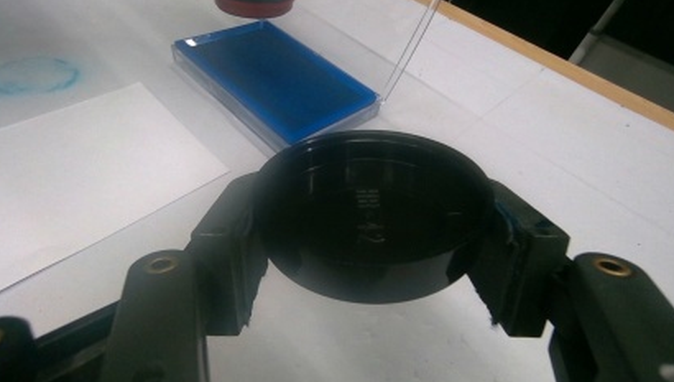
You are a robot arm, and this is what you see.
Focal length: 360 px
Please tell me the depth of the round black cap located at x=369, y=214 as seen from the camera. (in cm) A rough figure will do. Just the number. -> 11
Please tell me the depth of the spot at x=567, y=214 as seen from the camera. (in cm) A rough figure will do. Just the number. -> 23
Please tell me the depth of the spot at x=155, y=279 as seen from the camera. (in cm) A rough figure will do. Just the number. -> 6
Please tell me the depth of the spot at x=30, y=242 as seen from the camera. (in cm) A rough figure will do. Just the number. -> 16
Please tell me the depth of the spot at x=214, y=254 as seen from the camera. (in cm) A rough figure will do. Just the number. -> 7
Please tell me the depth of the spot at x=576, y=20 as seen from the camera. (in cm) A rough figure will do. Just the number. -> 137
